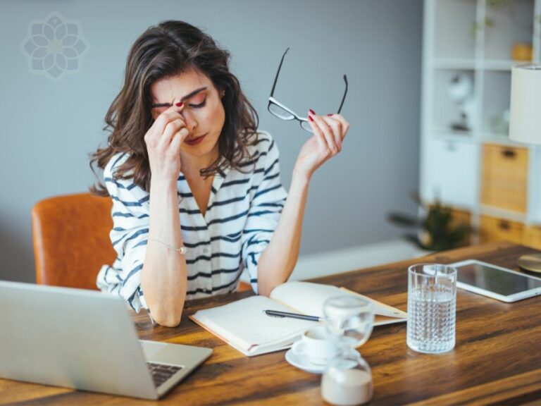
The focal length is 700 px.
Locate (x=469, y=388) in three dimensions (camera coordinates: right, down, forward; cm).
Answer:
(32, 30, 115)

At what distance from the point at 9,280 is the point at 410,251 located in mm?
2245

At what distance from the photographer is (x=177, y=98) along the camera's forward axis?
167cm

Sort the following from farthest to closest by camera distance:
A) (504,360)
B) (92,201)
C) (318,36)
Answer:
(318,36) > (92,201) > (504,360)

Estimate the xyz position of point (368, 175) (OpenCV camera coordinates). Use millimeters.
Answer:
(549, -157, 3963)

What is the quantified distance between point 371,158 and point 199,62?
2373 mm

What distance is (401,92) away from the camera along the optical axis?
400 cm

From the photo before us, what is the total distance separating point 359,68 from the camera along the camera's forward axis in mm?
3795

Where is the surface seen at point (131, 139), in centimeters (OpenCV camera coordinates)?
(-34, -15, 169)

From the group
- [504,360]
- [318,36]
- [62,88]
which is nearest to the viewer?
[504,360]

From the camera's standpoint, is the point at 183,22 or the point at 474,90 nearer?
the point at 183,22

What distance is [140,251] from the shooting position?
5.29 ft

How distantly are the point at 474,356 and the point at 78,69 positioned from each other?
2.27 meters

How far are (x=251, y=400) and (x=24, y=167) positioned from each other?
2.23m

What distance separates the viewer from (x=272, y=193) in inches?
74.9

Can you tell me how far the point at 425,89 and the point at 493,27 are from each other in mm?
492

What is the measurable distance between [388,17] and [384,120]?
56cm

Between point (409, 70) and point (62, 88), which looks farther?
point (409, 70)

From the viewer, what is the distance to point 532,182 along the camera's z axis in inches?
131

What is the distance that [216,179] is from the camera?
72.4 inches

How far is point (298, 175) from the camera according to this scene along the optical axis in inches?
69.0

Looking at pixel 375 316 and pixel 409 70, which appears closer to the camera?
pixel 375 316

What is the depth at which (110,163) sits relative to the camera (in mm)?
1749
